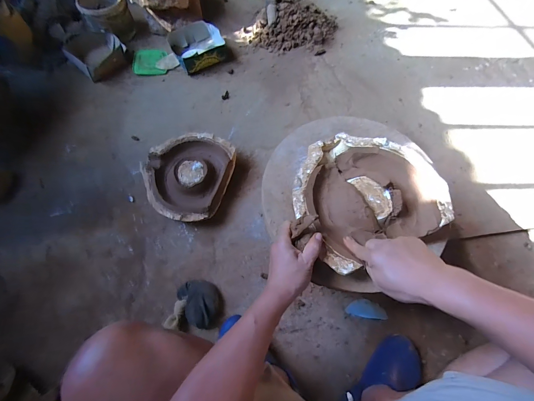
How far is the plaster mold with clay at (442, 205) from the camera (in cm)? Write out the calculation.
Opposite edges: (297, 218), (424, 157)
Real size ≈ 27.2 cm
Size in the image = √((424 - 297)² + (218 - 157)²) = 141 px
Focal length ≈ 260 px
Distance from the camera = focal length · real size / size in the image = 260 · 27.2 / 141 = 50.2 cm
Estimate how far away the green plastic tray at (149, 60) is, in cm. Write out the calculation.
Opposite edges: (133, 70), (167, 71)
Real size ≈ 14.3 cm
Size in the image = √((167 - 133)² + (71 - 70)²) = 34 px
Distance from the camera = focal length · real size / size in the image = 260 · 14.3 / 34 = 109.4 cm
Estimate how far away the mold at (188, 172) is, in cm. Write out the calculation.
Opposite edges: (140, 168), (234, 168)
Real size ≈ 30.8 cm
Size in the image = 234 - 140 = 94 px
Distance from the camera = focal length · real size / size in the image = 260 · 30.8 / 94 = 85.2 cm
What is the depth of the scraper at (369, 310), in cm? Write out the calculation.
Opposite edges: (345, 308), (387, 316)
Real size ≈ 12.5 cm
Size in the image = √((387 - 345)² + (316 - 308)²) = 43 px
Distance from the camera = focal length · real size / size in the image = 260 · 12.5 / 43 = 75.6 cm
